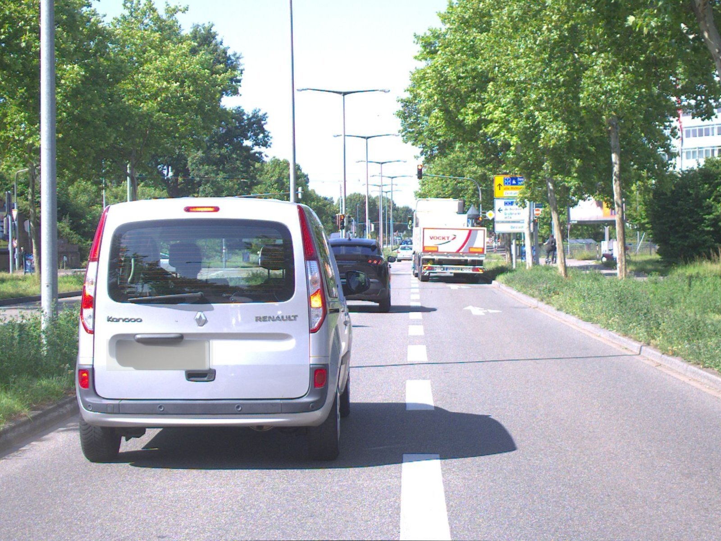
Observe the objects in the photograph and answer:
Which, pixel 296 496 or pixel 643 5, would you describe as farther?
pixel 643 5

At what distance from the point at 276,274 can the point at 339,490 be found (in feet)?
4.45

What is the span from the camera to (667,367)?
1866 cm

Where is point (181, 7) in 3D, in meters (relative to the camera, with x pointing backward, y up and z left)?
(-72.34, 12.25, 8.39)

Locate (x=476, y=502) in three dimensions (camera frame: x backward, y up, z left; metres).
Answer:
(-8.96, -1.33, -0.67)

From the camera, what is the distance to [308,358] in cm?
940

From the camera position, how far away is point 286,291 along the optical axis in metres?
9.45

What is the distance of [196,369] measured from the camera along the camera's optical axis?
30.4 feet

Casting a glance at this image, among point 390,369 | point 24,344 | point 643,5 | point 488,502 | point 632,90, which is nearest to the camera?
point 488,502

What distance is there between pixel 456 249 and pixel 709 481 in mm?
50853

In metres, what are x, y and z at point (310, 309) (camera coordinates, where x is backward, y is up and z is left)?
(-9.41, -0.23, 0.30)

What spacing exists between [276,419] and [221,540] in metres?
1.65

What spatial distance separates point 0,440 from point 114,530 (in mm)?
2892

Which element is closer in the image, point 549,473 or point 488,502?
point 488,502

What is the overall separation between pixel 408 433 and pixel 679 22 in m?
13.0

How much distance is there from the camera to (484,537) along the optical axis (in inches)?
309

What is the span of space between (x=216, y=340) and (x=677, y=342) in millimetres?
11727

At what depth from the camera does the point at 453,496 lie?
911 cm

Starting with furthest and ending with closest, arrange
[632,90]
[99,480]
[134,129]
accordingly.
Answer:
[134,129] > [632,90] > [99,480]

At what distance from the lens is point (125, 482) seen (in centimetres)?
969

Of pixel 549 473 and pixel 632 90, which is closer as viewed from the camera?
pixel 549 473

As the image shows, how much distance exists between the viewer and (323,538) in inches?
312

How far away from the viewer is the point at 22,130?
49.6 metres
